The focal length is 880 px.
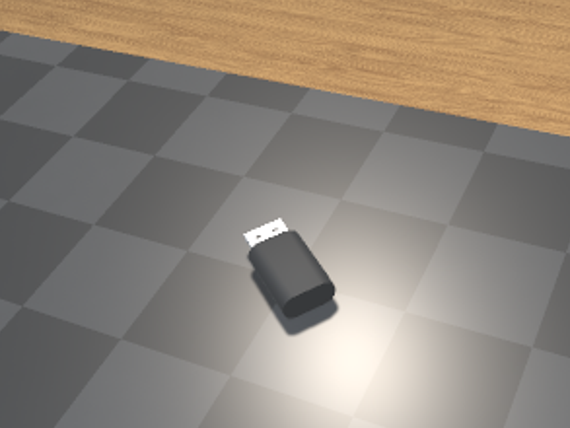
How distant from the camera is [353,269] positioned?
295 millimetres

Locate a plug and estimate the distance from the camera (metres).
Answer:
(288, 269), 0.286 metres

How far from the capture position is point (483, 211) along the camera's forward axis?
306 mm

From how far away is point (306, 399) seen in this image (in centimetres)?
26.1

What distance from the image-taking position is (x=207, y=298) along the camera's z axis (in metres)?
0.30

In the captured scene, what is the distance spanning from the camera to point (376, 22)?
1.72m
